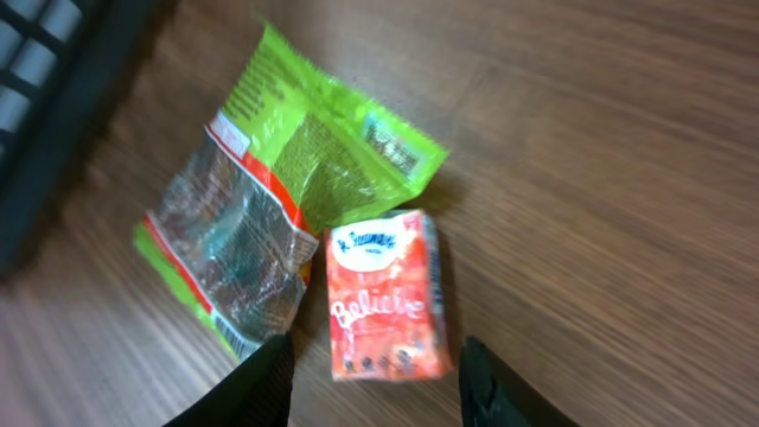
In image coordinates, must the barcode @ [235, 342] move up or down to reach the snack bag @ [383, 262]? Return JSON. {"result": "up"}
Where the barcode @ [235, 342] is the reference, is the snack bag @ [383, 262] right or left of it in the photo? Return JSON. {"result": "right"}
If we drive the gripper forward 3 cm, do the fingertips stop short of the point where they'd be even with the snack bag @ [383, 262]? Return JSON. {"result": true}
